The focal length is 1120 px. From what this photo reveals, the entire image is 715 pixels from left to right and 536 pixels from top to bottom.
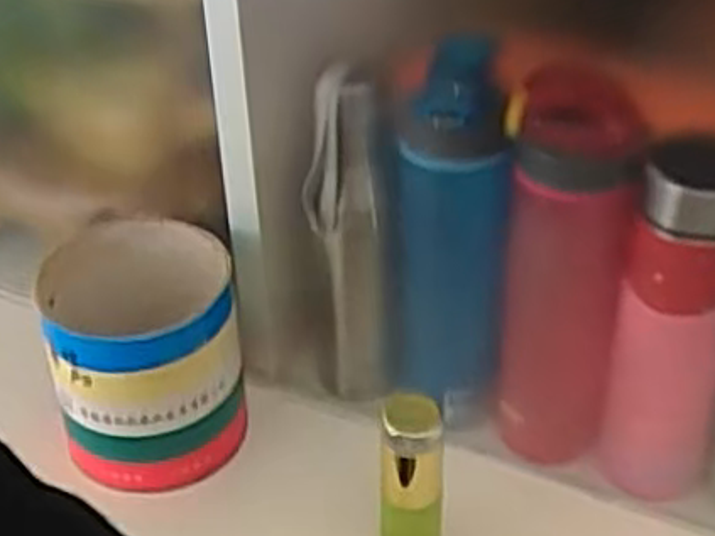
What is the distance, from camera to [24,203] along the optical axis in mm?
792

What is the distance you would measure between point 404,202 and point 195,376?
15.6 cm

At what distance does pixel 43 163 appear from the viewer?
0.76m

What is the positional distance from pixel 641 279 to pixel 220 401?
252 mm

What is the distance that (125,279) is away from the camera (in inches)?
26.53

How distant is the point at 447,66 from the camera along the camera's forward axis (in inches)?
23.35

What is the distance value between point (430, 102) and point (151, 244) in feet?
0.64

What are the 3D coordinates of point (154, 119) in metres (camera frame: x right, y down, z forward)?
(-0.131, -0.096, 0.725)

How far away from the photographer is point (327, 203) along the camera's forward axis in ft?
2.12

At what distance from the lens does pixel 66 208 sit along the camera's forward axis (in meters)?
0.78

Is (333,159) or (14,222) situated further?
(14,222)

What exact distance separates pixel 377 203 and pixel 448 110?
0.260 feet

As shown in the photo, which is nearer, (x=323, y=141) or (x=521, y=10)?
(x=323, y=141)

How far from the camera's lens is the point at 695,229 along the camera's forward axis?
1.852 ft

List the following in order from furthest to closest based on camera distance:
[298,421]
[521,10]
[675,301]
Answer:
1. [521,10]
2. [298,421]
3. [675,301]

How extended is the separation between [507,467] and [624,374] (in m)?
0.09

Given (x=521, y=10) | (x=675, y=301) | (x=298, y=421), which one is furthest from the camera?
(x=521, y=10)

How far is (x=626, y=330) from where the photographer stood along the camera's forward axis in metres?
0.61

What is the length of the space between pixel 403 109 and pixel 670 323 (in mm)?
184

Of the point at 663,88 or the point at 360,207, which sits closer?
the point at 360,207

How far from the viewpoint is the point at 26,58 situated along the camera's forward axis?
71.5cm

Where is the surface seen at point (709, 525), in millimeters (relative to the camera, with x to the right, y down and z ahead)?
(203, 148, 648)

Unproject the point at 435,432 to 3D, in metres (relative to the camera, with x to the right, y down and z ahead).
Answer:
(0.040, 0.084, 0.572)
